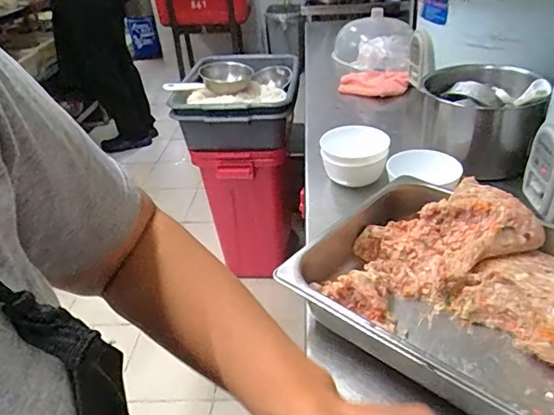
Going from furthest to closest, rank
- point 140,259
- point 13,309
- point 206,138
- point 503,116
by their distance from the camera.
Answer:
1. point 206,138
2. point 503,116
3. point 140,259
4. point 13,309

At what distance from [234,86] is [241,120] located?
145 mm

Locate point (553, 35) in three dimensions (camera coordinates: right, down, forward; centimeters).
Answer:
(44.1, -27.5, 70.4)

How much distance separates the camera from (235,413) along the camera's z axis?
4.462ft

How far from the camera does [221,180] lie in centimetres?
155.4

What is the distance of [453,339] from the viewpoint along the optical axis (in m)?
0.46

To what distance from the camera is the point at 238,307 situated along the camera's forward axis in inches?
13.49

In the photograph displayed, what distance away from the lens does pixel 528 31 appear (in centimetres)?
72.5

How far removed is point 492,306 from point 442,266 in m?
0.06

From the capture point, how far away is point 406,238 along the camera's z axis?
55.1cm

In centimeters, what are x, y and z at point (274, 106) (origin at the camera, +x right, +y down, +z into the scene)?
(-0.5, -30.9, 141.4)

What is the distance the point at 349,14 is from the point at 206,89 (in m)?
0.72

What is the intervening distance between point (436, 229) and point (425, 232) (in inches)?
0.54

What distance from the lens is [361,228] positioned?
1.900 ft

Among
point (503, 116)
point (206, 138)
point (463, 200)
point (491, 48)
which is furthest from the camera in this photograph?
point (206, 138)

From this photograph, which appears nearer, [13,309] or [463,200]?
[13,309]

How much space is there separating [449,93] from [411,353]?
1.713 ft

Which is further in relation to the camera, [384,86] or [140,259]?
[384,86]

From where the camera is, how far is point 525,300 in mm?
439

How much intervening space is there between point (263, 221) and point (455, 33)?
954 mm

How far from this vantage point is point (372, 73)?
113.4cm

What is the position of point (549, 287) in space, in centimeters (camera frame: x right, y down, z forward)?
(26.7, 7.9, 43.2)
